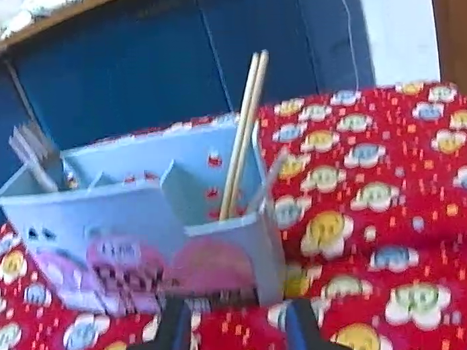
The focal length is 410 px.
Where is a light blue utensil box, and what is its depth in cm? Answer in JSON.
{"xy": [134, 236], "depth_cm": 24.7}
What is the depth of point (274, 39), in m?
1.111
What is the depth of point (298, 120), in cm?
47.8
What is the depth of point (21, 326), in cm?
31.1
